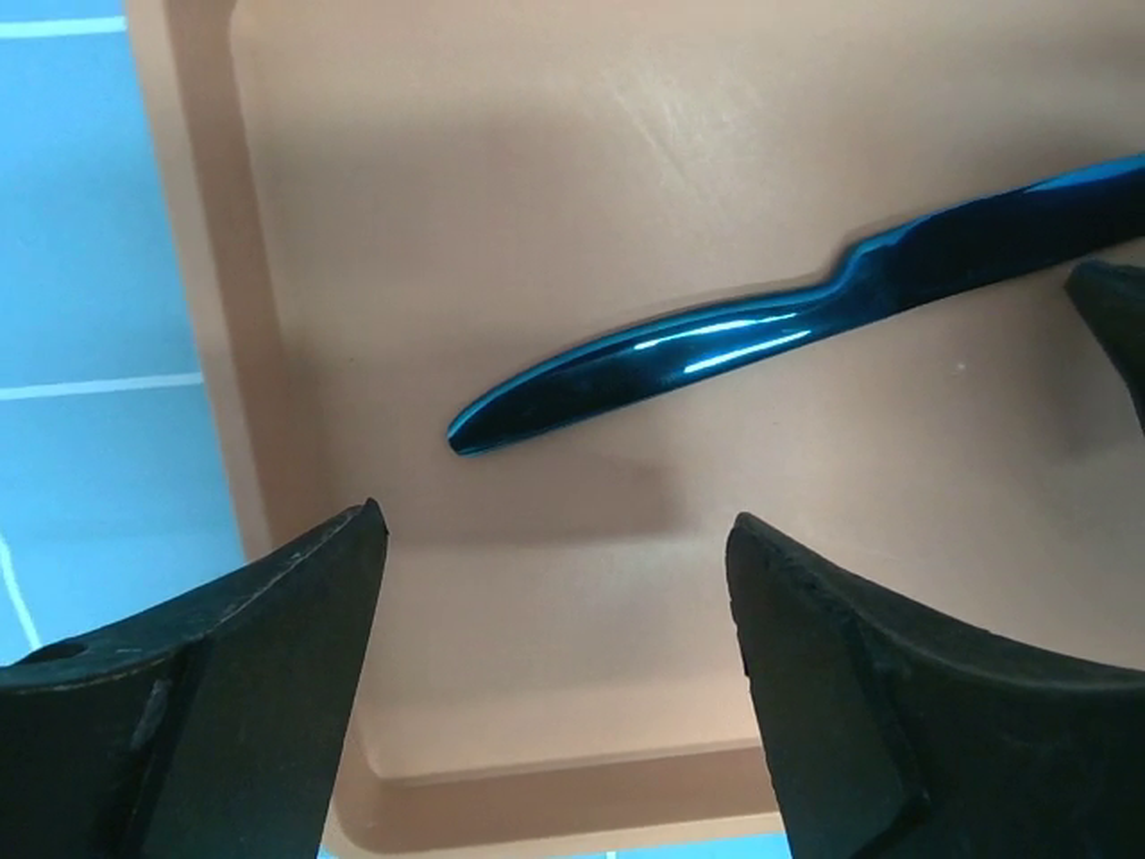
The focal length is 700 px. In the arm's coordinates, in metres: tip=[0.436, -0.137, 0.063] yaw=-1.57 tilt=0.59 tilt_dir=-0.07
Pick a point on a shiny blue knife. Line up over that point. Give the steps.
Shiny blue knife: at (1051, 222)
Spot straight below the gripper: (548, 478)
Gap right in the picture ≈ 0.113 m
Gap up in the picture ≈ 0.062 m
Picture right, in the arm's axes = (cos(yaw), sin(yaw)) = (cos(-1.57), sin(-1.57)) = (0.001, -1.000)
Picture up, in the arm's axes = (-sin(yaw), cos(yaw)) = (1.000, 0.001)
Move = gap right * picture right + gap up * picture up = 0.113 * (0.001, -1.000) + 0.062 * (1.000, 0.001) = (0.062, -0.113) m
Goal = tip + move = (0.436, -0.137) + (0.062, -0.113) = (0.498, -0.250) m
Length of the move = sqrt(0.062^2 + (-0.113)^2) = 0.129 m
Lined up before moving (within 0.02 m)? 0.129 >= 0.02, so no
